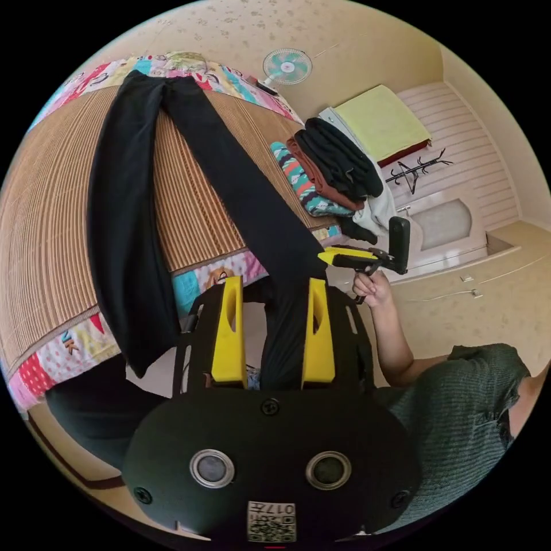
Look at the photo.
<question>What depth does the camera see the surface at column 419, row 289 at? A rough figure will do. Reply in plain English.</question>
<answer>Somewhere near 1.11 m.</answer>
<question>What depth does the camera see the surface at column 295, row 364 at? A rough figure will do. Reply in plain English.</question>
<answer>Somewhere near 0.41 m.</answer>
<question>What depth does the camera see the surface at column 313, row 163 at? A rough figure will do. Reply in plain English.</question>
<answer>Somewhere near 0.47 m.</answer>
<question>What depth does the camera see the surface at column 218, row 272 at? A rough figure will do. Reply in plain English.</question>
<answer>Somewhere near 0.30 m.</answer>
